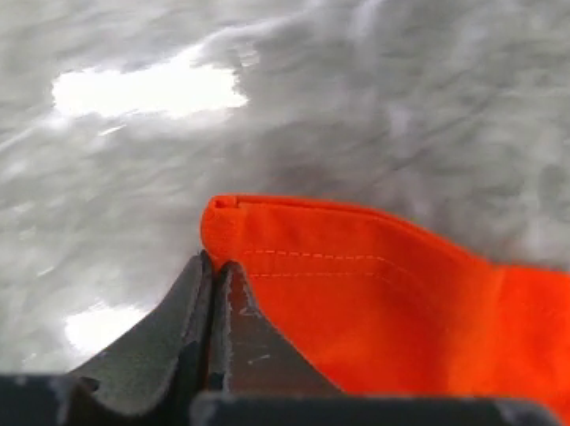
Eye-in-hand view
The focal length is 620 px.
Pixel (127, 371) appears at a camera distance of 80mm.
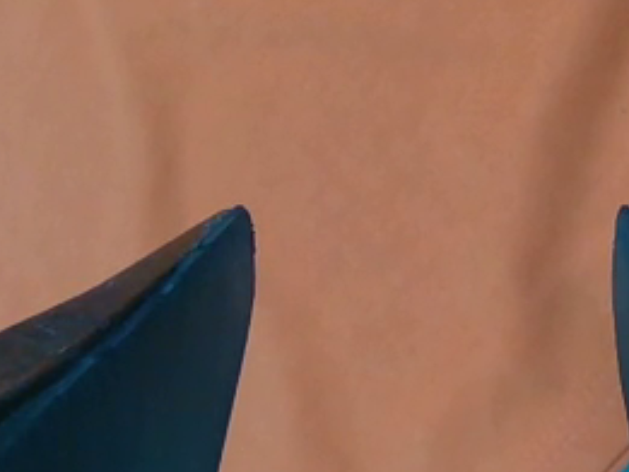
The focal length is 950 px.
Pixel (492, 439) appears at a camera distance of 273mm.
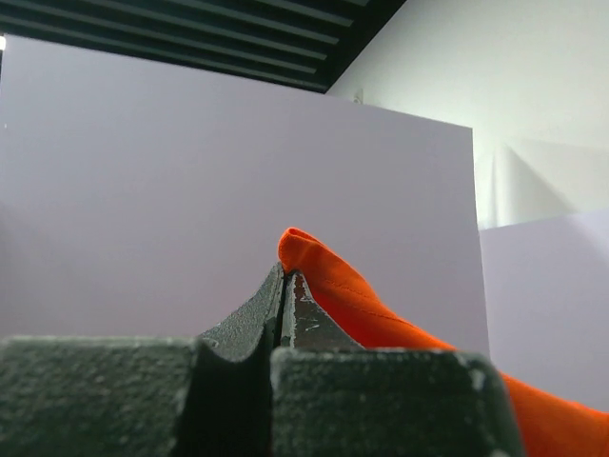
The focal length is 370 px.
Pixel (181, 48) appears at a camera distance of 2069mm.
